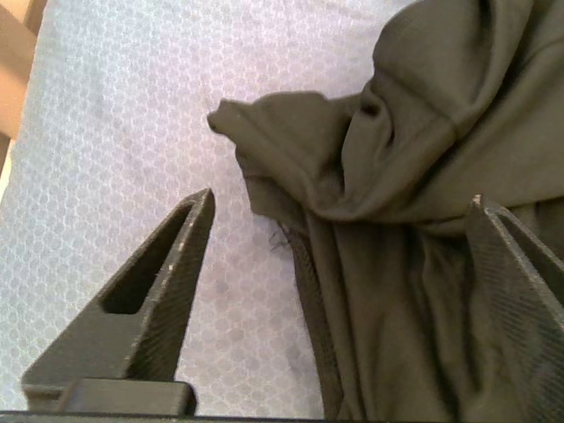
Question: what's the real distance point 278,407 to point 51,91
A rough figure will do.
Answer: 9 in.

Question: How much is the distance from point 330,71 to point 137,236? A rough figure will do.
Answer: 5 in.

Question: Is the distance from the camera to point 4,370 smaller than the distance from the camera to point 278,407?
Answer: No.

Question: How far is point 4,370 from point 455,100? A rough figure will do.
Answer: 9 in.

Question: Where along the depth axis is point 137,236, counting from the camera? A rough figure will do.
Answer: 8 in.

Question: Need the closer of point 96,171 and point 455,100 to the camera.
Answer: Point 455,100.

